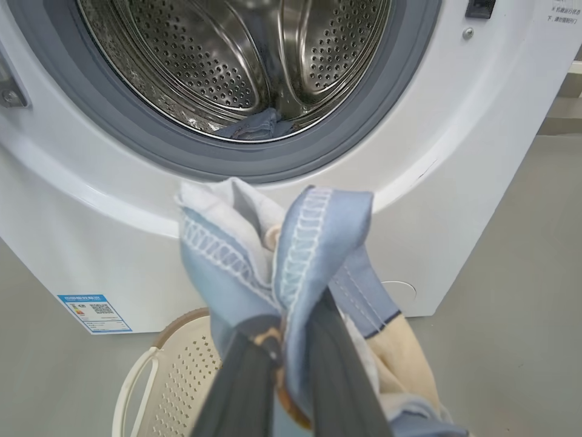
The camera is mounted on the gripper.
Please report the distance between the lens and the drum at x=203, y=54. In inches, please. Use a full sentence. The drum at x=203, y=54 lies at roughly 20.0 inches from the camera.
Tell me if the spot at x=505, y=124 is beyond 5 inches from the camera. yes
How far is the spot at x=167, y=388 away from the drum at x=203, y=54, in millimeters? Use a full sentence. The segment joining the spot at x=167, y=388 and the drum at x=203, y=54 has a length of 516 millimeters.
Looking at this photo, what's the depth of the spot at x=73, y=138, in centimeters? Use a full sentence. From the viewpoint of this photo, the spot at x=73, y=138 is 26.4 centimeters away.
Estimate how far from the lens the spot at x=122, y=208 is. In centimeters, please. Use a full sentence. The z-distance from the camera to the spot at x=122, y=208 is 31.1 centimeters.
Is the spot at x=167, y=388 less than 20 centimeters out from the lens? no
